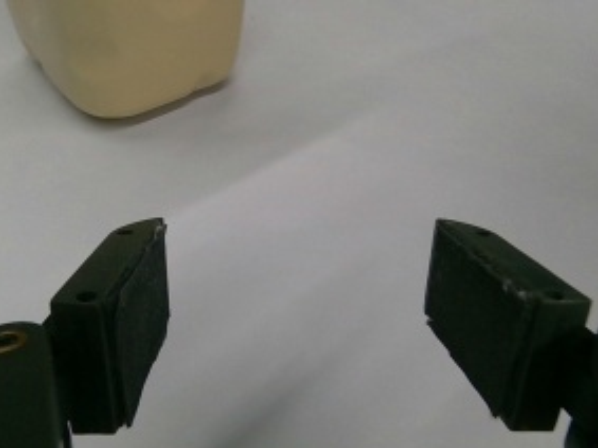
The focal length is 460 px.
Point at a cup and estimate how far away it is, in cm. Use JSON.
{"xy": [129, 53], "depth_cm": 17.0}
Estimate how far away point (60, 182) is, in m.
0.177
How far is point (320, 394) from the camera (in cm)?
14.5
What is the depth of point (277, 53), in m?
0.249
